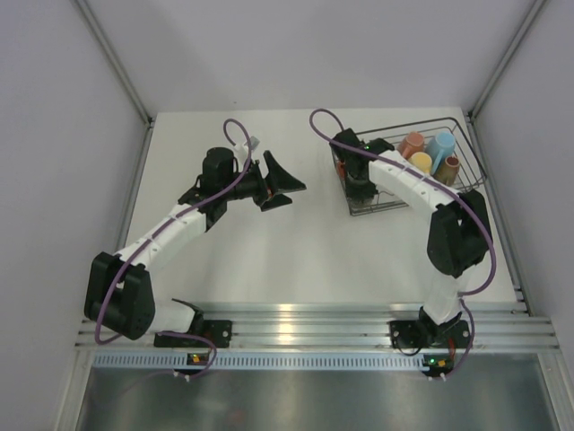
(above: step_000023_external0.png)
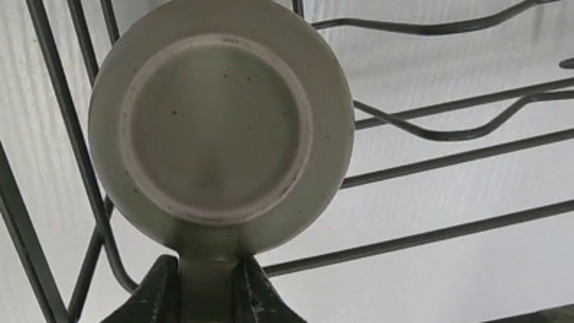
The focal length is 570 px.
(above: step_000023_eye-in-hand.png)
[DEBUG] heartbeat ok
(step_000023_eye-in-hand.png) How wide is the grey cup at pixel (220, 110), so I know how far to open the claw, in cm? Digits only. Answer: 5.5
